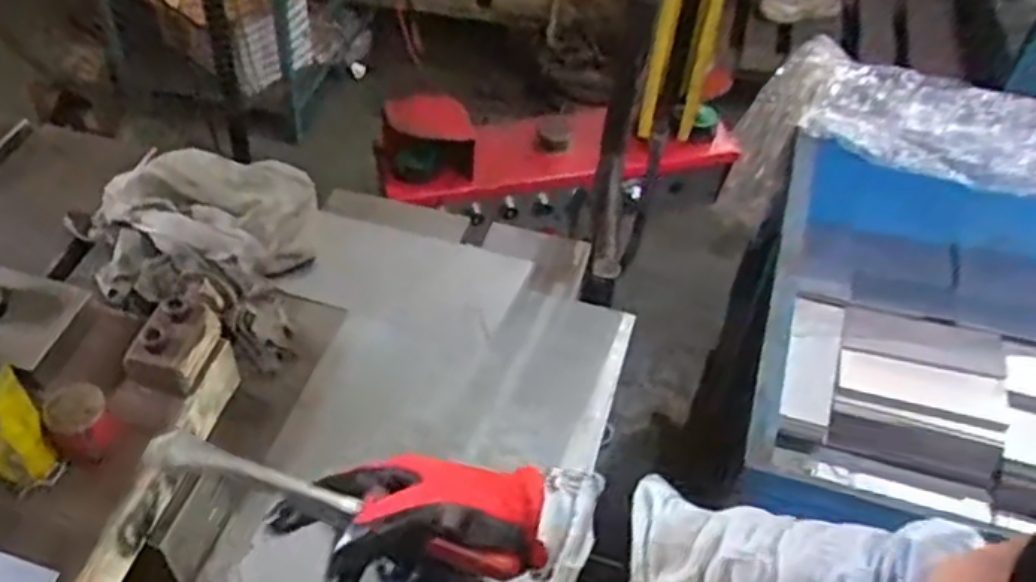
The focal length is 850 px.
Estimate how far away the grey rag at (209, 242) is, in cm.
84.1
